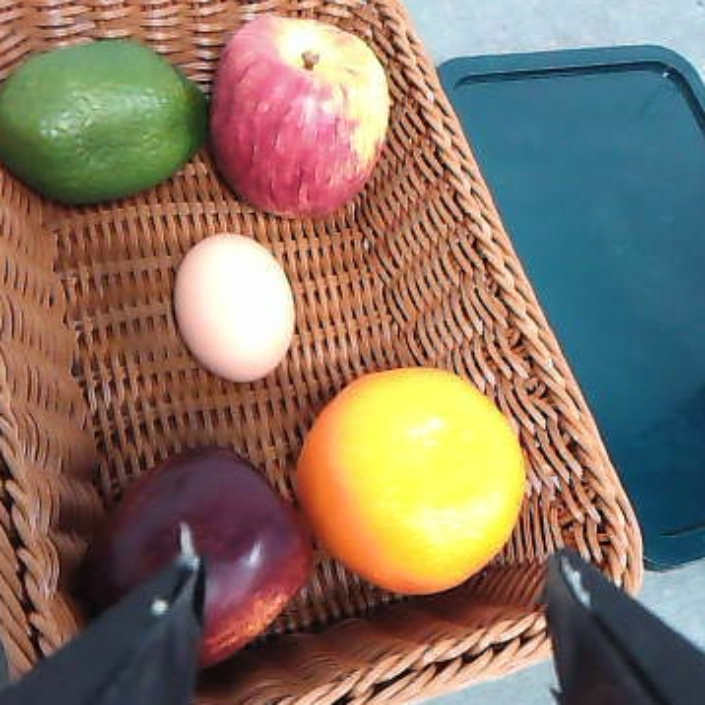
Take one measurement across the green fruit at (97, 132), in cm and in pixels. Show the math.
Actual size ≈ 5.5 cm
Opposite edges: (81, 46), (110, 197)
Apparent size = sqrt((110 - 81)^2 + (197 - 46)^2) = 154 px
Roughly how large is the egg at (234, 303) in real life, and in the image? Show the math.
Actual size ≈ 5.4 cm
Opposite edges: (234, 235), (234, 381)
Apparent size = 381 - 235 = 146 px
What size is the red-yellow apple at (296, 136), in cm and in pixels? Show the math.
Actual size ≈ 7.6 cm
Opposite edges: (288, 215), (309, 19)
Apparent size = sqrt((309 - 288)^2 + (215 - 19)^2) = 197 px
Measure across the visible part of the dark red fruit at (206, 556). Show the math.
Actual size ≈ 5.8 cm
Opposite edges: (120, 501), (282, 606)
Apparent size = sqrt((282 - 120)^2 + (606 - 501)^2) = 193 px
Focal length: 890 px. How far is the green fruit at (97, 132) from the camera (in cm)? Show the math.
Depth = focal length * actual size / apparent size = 890 * 5.5 / 154 = 31.8 cm
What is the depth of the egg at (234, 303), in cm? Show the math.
Depth = focal length * actual size / apparent size = 890 * 5.4 / 146 = 32.9 cm
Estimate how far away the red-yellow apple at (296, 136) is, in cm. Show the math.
Depth = focal length * actual size / apparent size = 890 * 7.6 / 197 = 34.3 cm
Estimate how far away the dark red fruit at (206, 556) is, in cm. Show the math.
Depth = focal length * actual size / apparent size = 890 * 5.8 / 193 = 26.7 cm
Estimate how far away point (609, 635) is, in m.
0.100
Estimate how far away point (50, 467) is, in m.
0.282
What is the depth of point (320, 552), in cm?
32.4
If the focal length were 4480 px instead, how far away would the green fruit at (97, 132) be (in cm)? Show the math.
Depth = focal length * actual size / apparent size = 4480 * 5.5 / 154 = 160.0 cm
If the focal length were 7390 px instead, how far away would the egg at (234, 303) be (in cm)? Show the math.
Depth = focal length * actual size / apparent size = 7390 * 5.4 / 146 = 273.3 cm
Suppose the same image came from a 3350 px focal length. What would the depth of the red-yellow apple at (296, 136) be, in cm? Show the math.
Depth = focal length * actual size / apparent size = 3350 * 7.6 / 197 = 129.2 cm
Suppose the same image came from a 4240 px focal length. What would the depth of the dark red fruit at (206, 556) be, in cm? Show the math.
Depth = focal length * actual size / apparent size = 4240 * 5.8 / 193 = 127.4 cm
